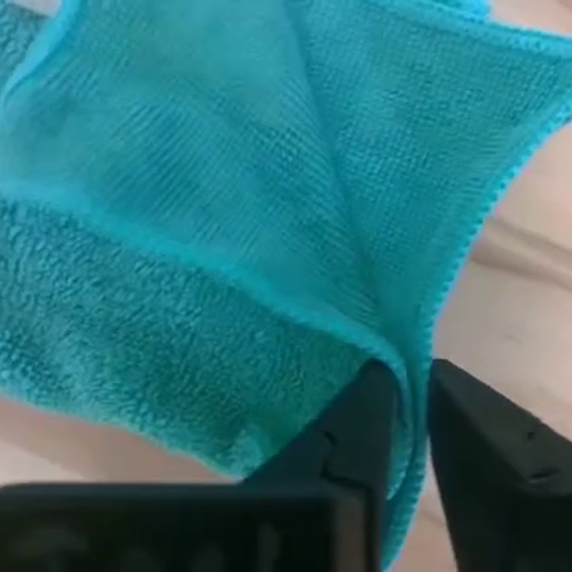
From this vantage point, how far off is the teal towel at <255, 153>? Spell it out.
=> Thirteen centimetres.
How far is the teal towel at <255, 153> displaced sideways from the gripper fingers? Spell it out.
=> Left: four centimetres.
Gripper vs the teal towel at <255, 153> in the camera picture: move up or move down to point straight at it?
=> Up.
